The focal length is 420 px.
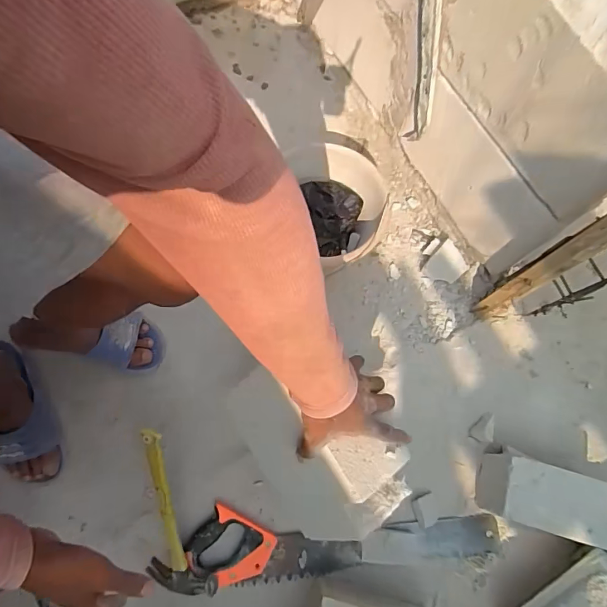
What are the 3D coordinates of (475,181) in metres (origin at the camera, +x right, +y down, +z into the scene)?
(0.300, -0.212, 0.774)

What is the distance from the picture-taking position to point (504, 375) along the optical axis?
81.0cm

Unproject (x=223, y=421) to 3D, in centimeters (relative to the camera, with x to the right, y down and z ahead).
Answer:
(-15.3, 22.5, 77.0)

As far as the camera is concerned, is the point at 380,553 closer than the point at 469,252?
Yes

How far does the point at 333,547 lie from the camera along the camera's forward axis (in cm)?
67.9

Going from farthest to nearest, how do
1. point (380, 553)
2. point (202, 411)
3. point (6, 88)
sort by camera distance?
point (202, 411)
point (380, 553)
point (6, 88)

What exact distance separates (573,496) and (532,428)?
13.7cm

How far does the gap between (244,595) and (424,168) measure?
864mm

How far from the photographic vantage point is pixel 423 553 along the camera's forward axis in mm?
679

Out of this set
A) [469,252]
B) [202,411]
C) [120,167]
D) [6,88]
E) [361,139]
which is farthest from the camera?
[361,139]

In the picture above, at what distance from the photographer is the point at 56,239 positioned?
381 mm

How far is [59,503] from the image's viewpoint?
0.664 metres

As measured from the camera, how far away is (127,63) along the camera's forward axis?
6.98 inches

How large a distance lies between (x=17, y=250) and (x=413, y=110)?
0.725 m

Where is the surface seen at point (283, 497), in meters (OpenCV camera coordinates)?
(-0.036, 0.339, 0.703)

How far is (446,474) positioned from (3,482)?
0.771m

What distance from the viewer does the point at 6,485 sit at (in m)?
0.667

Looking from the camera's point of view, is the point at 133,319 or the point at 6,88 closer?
the point at 6,88

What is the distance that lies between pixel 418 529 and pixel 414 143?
72.5 cm

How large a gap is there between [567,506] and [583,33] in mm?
645

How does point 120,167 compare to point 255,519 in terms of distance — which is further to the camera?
point 255,519

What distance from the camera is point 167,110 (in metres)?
0.202

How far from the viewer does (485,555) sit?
2.301ft
